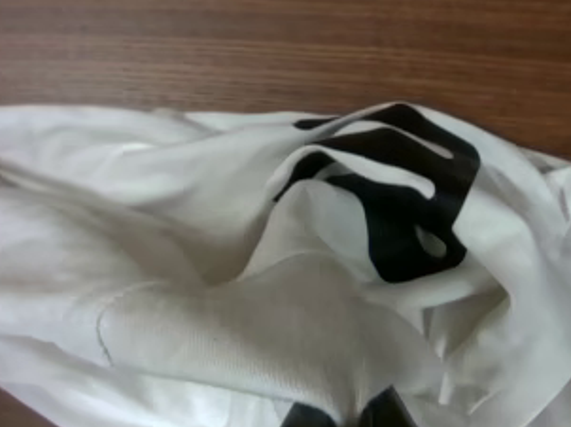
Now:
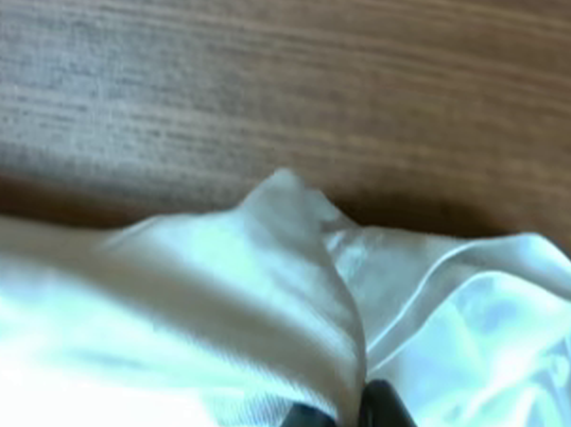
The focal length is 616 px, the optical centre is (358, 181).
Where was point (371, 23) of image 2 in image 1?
out of view
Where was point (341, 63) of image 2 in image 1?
out of view
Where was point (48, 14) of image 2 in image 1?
out of view
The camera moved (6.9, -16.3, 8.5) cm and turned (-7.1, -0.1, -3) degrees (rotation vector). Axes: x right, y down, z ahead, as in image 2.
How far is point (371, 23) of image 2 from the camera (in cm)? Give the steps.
Match in image 1: out of view, so can't triangulate
Depth ≈ 15.7 cm
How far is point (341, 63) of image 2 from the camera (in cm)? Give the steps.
Match in image 1: out of view, so can't triangulate
Depth ≈ 15.9 cm
